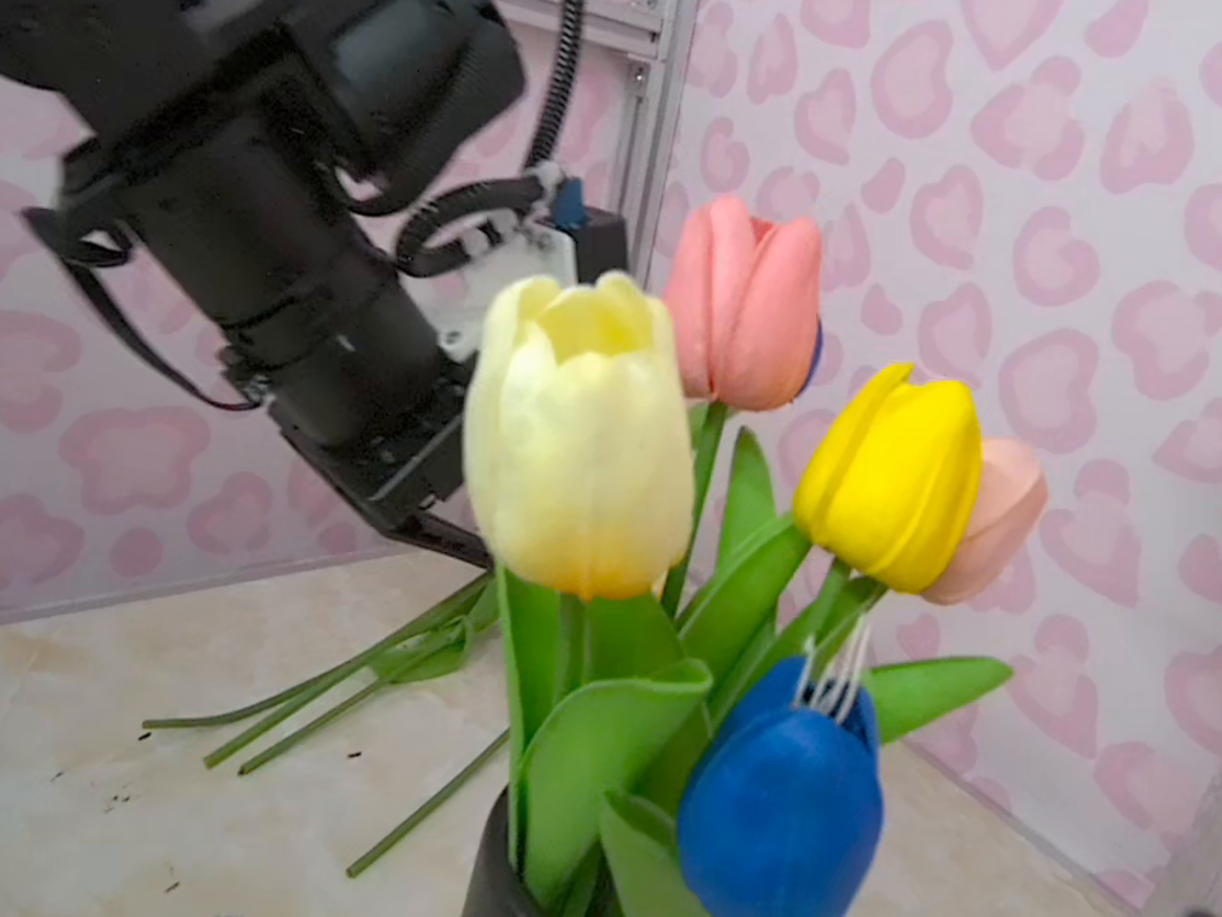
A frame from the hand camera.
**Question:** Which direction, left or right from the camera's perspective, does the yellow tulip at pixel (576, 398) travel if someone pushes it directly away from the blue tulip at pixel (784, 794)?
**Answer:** left

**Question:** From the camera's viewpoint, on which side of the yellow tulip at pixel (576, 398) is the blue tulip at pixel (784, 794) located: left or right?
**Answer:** right

